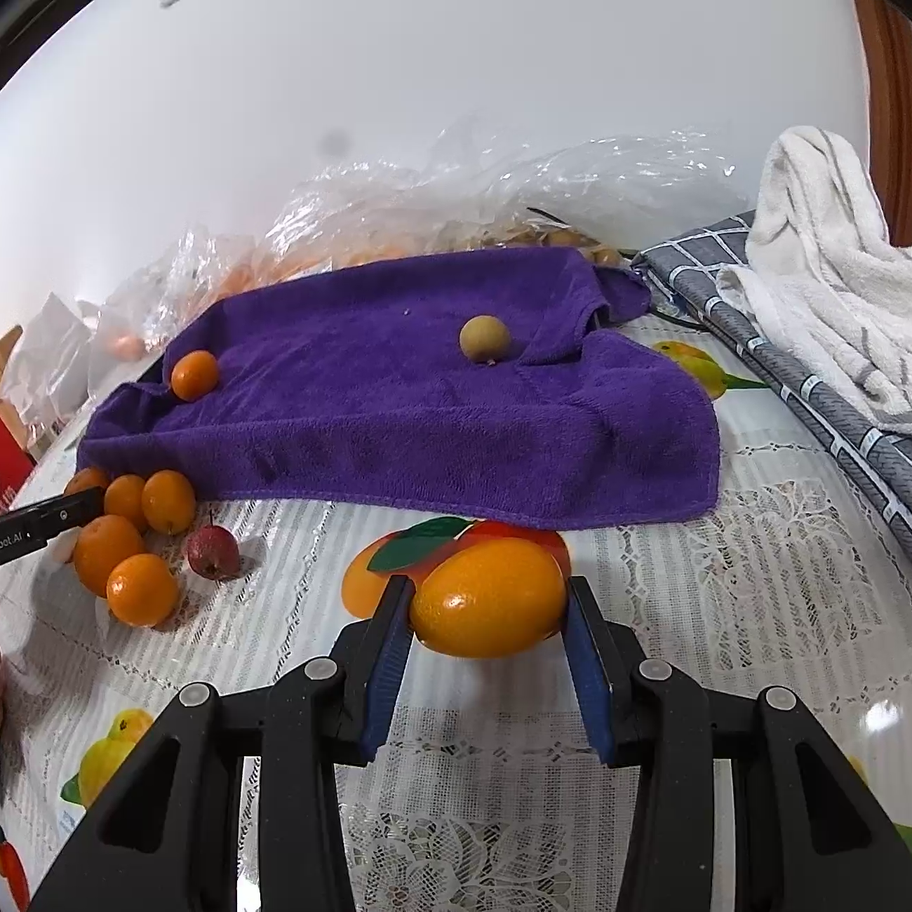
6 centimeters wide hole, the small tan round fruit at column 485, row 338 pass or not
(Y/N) Y
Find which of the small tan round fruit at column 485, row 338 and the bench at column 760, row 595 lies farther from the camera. The small tan round fruit.
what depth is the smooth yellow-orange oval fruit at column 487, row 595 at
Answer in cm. It's about 10.0 centimeters away.
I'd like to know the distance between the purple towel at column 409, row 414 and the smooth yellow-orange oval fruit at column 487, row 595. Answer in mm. roughly 83 millimeters
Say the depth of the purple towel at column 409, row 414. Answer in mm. Depth: 158 millimeters.
